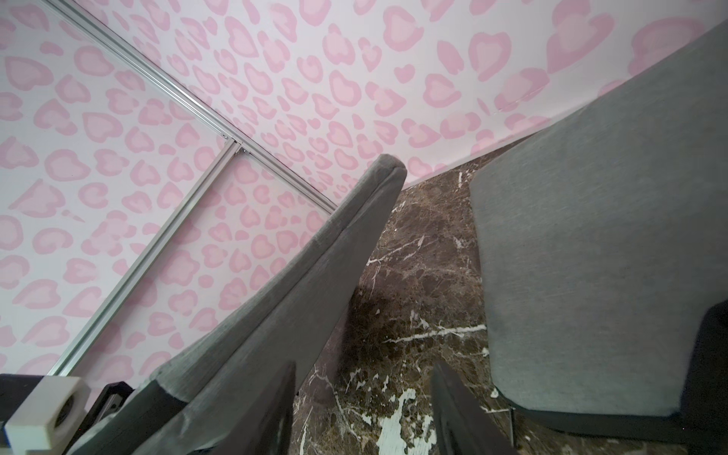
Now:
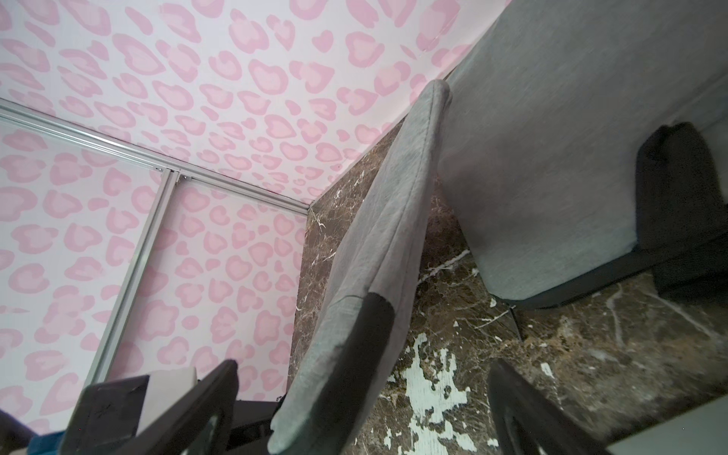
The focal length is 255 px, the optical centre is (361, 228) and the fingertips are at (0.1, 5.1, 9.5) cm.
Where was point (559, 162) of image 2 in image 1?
[610, 280]
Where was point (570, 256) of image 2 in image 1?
[594, 388]
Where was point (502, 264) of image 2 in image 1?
[516, 360]
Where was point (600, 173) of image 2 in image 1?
[655, 312]
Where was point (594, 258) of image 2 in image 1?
[622, 403]
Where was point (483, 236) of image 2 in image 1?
[504, 321]
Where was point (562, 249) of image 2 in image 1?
[587, 376]
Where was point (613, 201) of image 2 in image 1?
[663, 350]
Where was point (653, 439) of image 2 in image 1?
out of view
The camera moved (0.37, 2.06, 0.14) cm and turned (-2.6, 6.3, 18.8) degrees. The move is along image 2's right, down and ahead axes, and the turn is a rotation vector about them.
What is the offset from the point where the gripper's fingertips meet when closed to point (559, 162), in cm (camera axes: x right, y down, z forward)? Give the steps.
Same point in image 1: (610, 280)
Lens distortion: small, but non-square pixels can throw off triangulation
Depth by eye ≈ 22.7 cm
Right of the camera ≈ 17.7 cm
Down from the camera ≈ -5.5 cm
From the fingertips = (right, down, depth) - fingertips = (17.7, -5.5, 22.7) - (0.1, 5.1, 9.5) = (17.6, -10.6, 13.2) cm
Between the fingers? no
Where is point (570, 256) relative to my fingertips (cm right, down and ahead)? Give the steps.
Same point in image 1: (594, 388)
Lens distortion: small, but non-square pixels can throw off triangulation
Depth by eye ≈ 19.6 cm
Right of the camera ≈ 16.1 cm
Down from the camera ≈ 2.0 cm
From the fingertips = (right, down, depth) - fingertips = (16.1, 2.0, 19.6) - (0.1, 5.1, 9.5) = (16.0, -3.1, 10.1) cm
Between the fingers? no
